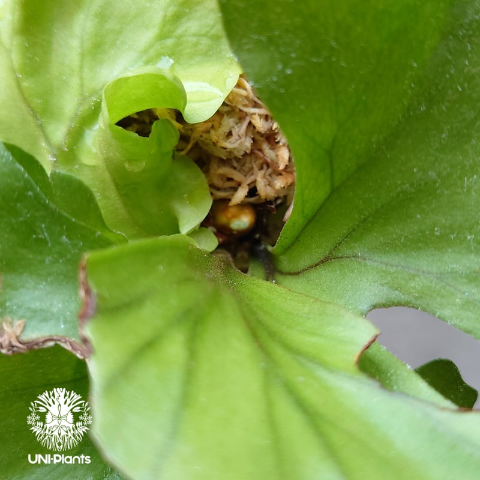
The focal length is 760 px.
- What's the camera's distance to the golden round bud?
- 181mm
- Depth reading at point (339, 377)?
- 132mm
- Who is nearer to the camera, point (196, 191) or point (409, 20)?
- Point (409, 20)
- What's the camera's distance to point (314, 78)?
- 142mm
- What's the straight distance from point (409, 20) over to the golden round bud seen at (233, 217)?
- 65mm
- Any idea how far point (314, 78) is from point (196, 191)?
- 42mm
